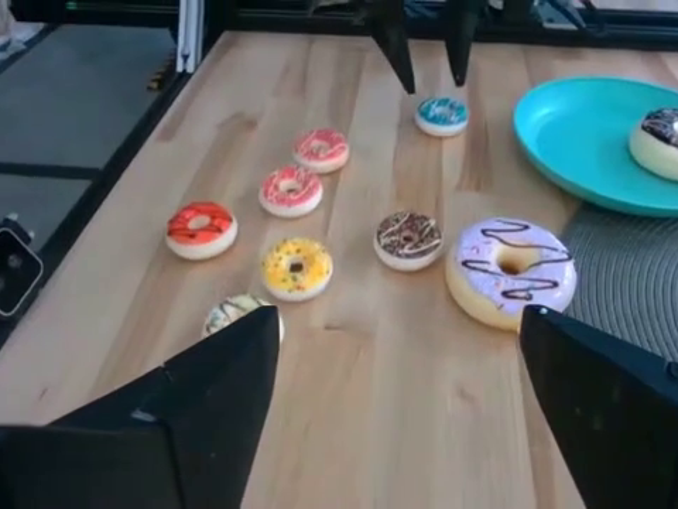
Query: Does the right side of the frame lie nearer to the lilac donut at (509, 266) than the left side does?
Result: Yes
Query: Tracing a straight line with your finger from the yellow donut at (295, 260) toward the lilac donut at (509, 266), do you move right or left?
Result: Right
